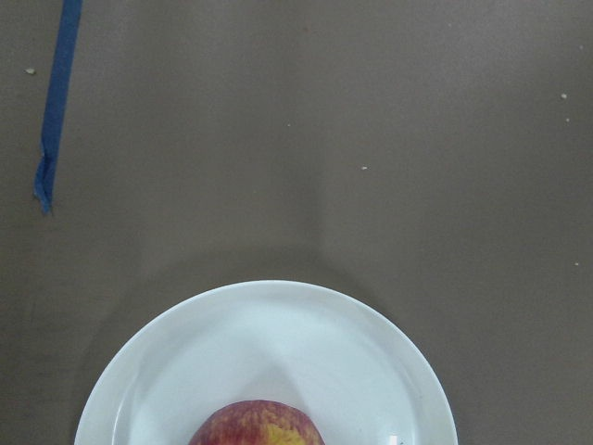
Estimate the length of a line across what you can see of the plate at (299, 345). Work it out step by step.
True size ≈ 15.0 cm
Edges: (109, 362), (427, 362)
Size in the image = 427 − 109 = 318 px
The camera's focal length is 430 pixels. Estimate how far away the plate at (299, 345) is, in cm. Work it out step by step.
Depth = focal length × true size / size in the image = 430 × 15.0 / 318 = 20.3 cm
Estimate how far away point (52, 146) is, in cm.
21.7
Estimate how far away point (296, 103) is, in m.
0.223
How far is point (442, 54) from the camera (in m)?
0.228
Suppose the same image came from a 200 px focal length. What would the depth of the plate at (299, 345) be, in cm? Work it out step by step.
Depth = focal length × true size / size in the image = 200 × 15.0 / 318 = 9.4 cm
